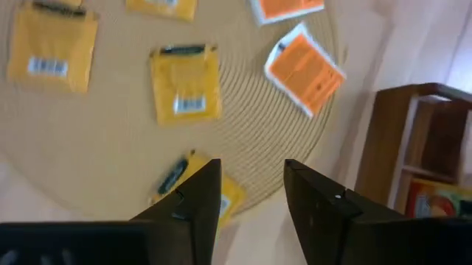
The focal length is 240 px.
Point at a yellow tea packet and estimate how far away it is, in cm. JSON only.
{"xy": [169, 10], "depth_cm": 23.2}
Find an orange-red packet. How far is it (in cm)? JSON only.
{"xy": [302, 70], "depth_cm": 25.2}
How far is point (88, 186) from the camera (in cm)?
22.5
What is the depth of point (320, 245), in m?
0.074
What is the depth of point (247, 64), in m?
0.249
